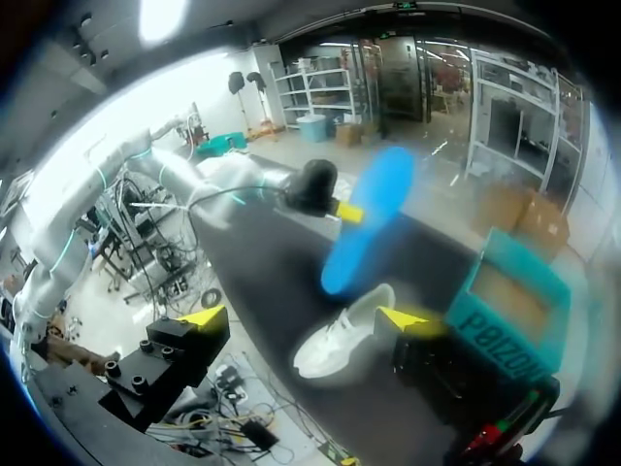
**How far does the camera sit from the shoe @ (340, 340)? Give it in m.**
0.36 metres

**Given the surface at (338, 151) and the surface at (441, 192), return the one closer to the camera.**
the surface at (441, 192)

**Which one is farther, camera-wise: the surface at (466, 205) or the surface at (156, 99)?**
the surface at (156, 99)

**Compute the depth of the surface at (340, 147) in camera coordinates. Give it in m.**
3.37 metres

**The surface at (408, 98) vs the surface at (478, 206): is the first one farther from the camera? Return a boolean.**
true

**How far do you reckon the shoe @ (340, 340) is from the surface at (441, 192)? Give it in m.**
2.39 metres

